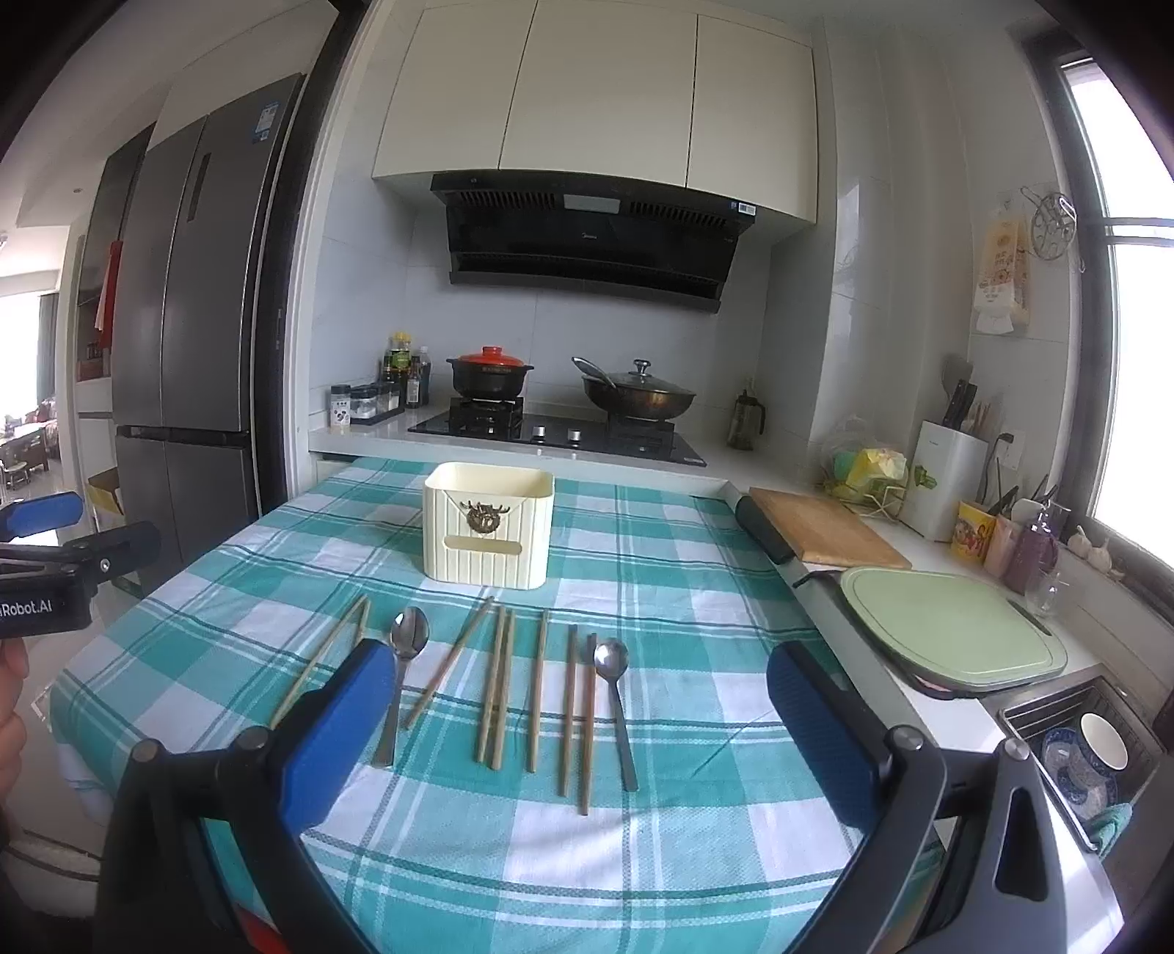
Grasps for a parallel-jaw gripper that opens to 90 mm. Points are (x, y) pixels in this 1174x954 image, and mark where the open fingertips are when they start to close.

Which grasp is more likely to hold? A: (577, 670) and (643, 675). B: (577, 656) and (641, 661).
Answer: B

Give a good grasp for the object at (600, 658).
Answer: [[585, 659], [634, 663]]

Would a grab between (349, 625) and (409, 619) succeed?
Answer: No

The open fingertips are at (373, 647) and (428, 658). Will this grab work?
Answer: No

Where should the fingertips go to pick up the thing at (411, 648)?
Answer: [[372, 636], [447, 632]]

